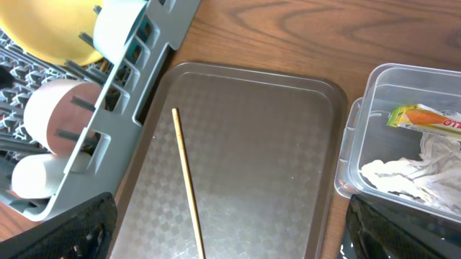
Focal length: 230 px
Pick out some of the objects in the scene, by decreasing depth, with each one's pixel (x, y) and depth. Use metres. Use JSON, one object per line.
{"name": "yellow plate", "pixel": [48, 30], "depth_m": 0.369}
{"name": "gray dish rack", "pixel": [126, 85], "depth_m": 0.352}
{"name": "gray tray", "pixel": [263, 147], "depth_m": 0.341}
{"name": "white cup", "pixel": [115, 23], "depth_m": 0.322}
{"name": "white cup", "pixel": [36, 176], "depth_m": 0.306}
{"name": "clear plastic bin", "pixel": [367, 138], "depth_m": 0.303}
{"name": "white cup", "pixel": [50, 109], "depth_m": 0.291}
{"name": "yellow snack wrapper", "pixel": [418, 117], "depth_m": 0.272}
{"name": "white crumpled tissue", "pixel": [434, 180], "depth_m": 0.259}

